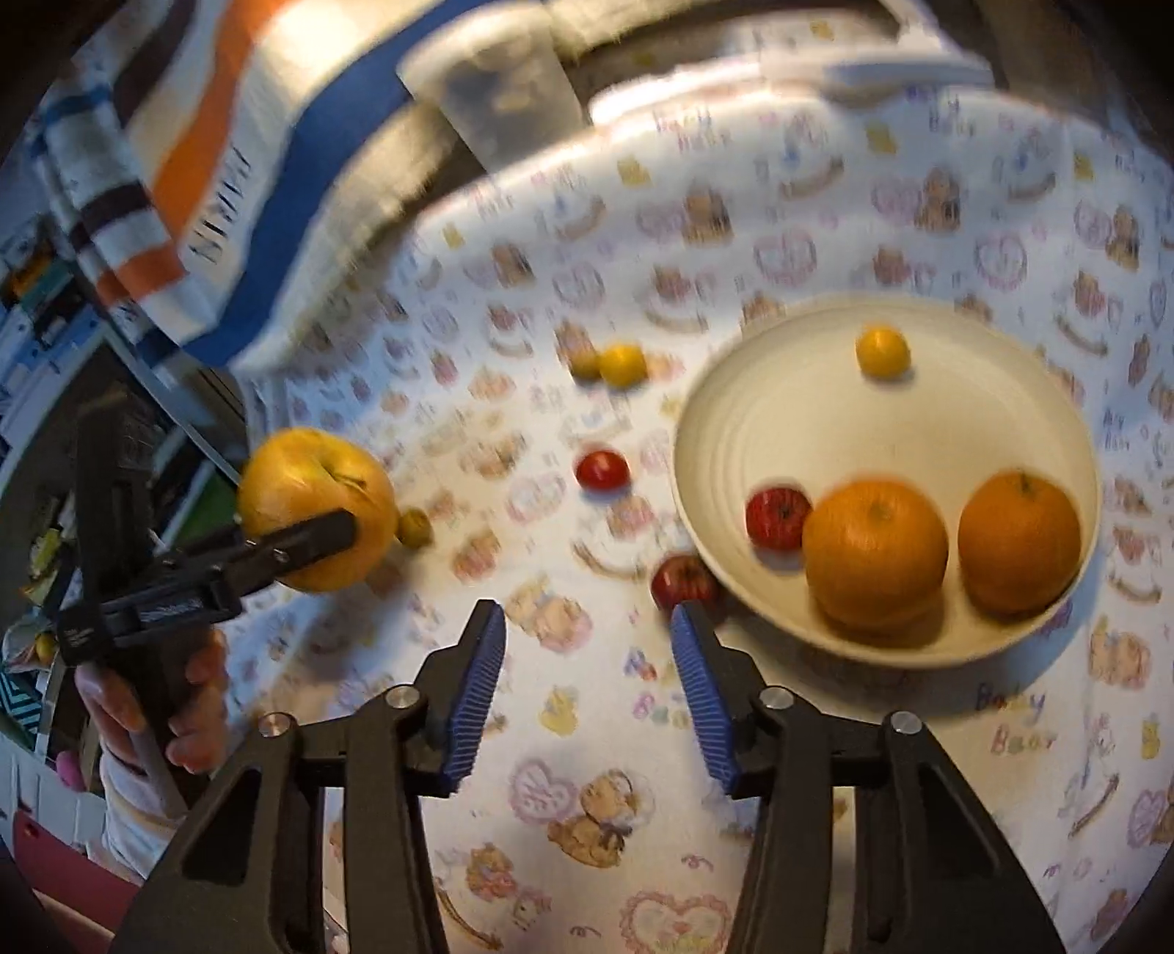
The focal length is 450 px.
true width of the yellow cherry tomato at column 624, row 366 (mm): 28
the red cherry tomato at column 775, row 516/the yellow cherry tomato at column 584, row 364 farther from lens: yellow cherry tomato
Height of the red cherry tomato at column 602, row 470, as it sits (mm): 18
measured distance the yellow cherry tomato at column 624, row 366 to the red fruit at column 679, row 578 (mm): 148
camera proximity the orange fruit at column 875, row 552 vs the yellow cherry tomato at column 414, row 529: orange fruit
